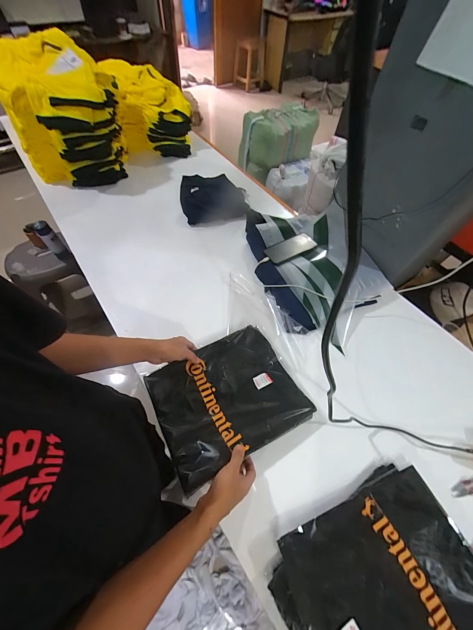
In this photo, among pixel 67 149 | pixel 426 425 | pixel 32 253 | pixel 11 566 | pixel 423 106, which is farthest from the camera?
pixel 32 253

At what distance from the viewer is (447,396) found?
2.300 ft

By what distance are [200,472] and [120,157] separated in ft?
4.01

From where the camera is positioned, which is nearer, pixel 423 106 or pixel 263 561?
pixel 263 561

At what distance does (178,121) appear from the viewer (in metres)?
1.16

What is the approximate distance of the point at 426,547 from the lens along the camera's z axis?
0.48 metres

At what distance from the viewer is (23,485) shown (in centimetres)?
25.2

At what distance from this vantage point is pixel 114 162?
3.461 feet

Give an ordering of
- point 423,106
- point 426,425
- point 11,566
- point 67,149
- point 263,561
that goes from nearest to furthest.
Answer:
point 11,566 → point 263,561 → point 423,106 → point 426,425 → point 67,149

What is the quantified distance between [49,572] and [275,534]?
377mm

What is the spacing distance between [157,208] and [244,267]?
0.47m

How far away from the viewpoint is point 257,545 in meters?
0.51

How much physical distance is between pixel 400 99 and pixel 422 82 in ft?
0.20

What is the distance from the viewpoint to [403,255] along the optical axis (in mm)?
853

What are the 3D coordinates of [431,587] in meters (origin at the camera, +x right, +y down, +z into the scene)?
(0.343, 0.480, 0.458)

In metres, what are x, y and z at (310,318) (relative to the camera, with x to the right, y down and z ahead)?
(0.219, 0.011, 0.772)

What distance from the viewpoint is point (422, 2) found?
0.55m

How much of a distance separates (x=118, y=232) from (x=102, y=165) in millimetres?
259

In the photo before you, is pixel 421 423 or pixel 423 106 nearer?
pixel 423 106

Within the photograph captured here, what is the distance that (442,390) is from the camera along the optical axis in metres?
0.71

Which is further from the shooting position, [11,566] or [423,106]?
[423,106]

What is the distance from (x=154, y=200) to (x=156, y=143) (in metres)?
0.34

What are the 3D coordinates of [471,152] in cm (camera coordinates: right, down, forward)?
(48.7, -33.8, 54.1)
